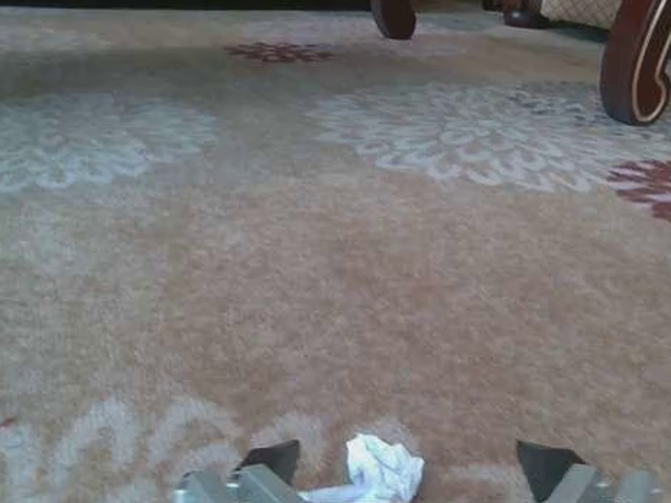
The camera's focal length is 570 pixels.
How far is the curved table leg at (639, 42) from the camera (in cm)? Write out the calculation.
Actual size ≈ 7.3 cm
Edges: (611, 34), (668, 50)
Apparent size = √((668 − 611)² + (50 − 34)²) = 59 px
Depth = focal length × actual size ÷ apparent size = 570 × 7.3 ÷ 59 = 70.5 cm
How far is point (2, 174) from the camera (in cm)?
47.9
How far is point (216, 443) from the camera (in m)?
0.25
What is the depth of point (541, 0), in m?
1.39
